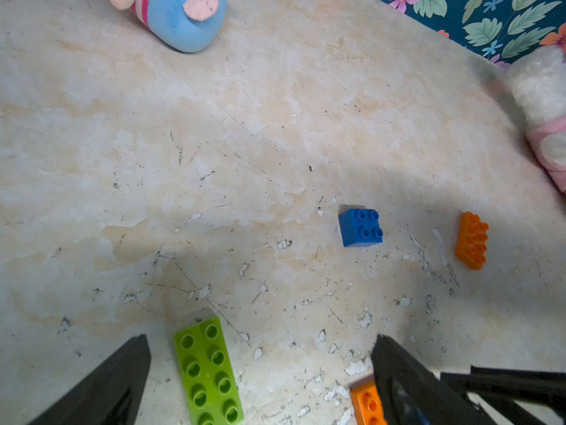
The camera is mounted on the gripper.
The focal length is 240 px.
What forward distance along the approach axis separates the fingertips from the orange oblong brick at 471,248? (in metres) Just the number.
0.170
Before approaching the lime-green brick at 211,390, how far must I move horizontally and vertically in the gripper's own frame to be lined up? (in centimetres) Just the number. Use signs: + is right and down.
-3.4, 7.7
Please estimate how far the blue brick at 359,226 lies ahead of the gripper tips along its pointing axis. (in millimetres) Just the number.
133
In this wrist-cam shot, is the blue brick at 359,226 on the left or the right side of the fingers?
right
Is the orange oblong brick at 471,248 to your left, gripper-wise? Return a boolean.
False
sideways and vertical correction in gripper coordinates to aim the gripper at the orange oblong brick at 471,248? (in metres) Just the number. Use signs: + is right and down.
0.245, 0.072
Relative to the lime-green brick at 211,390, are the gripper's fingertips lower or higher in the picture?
Higher
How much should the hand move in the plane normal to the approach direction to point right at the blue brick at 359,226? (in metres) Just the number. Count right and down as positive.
0.091, 0.023
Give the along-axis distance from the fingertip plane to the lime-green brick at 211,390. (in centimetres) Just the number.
2.7
